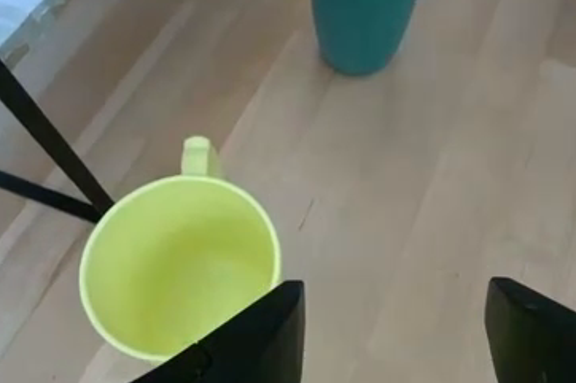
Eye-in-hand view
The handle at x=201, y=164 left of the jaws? yes
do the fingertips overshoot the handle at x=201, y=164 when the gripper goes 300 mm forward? yes
